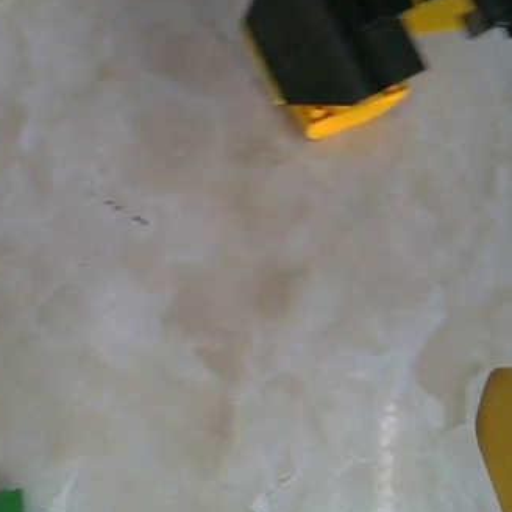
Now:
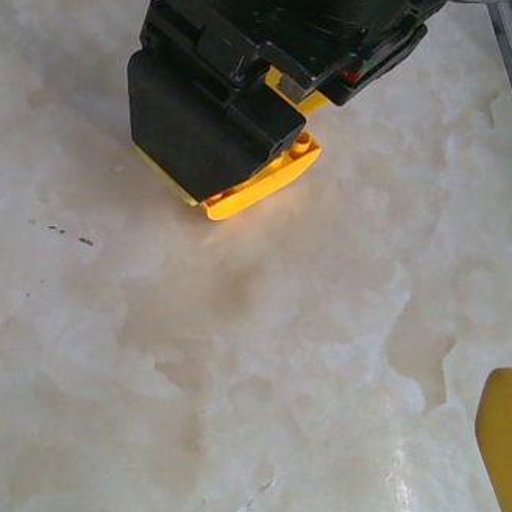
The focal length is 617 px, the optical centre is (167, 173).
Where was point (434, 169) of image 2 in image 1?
[483, 196]
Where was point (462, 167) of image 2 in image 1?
[511, 198]
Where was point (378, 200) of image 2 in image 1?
[425, 219]
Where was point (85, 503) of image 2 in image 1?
[117, 470]
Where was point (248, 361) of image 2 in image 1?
[283, 358]
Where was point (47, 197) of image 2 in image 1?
[107, 171]
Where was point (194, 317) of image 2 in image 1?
[236, 309]
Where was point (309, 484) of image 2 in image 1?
[327, 483]
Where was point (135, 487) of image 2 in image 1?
[164, 462]
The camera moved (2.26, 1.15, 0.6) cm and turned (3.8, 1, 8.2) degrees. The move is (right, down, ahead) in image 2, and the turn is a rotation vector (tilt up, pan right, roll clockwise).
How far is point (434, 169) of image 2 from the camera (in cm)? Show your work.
Same point in image 1: (483, 196)
Lens distortion: small
With the camera's turn undone = (483, 196) rotated by (-3.8, -1, -8.2) degrees = (473, 192)
Disparity in x = 473 - 434 = 39 px
Pixels from centre = 473 - 167 = 306 px
Depth = (focal length · move right - pixels from centre · move ahead) / disparity = (617 · 2.26 - 306 · 0.6) / 39 = (1394.42 - 183.6) / 39 = 1210.82 / 39 = 31.0 cm
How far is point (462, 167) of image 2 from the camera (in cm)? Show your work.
Same point in image 1: (511, 198)
Lens distortion: small
With the camera's turn undone = (511, 198) rotated by (-3.8, -1, -8.2) degrees = (501, 190)
Disparity in x = 501 - 462 = 39 px
Pixels from centre = 501 - 167 = 334 px
Depth = (focal length · move right - pixels from centre · move ahead) / disparity = (617 · 2.26 - 334 · 0.6) / 39 = (1394.42 - 200.4) / 39 = 1194.02 / 39 = 30.6 cm
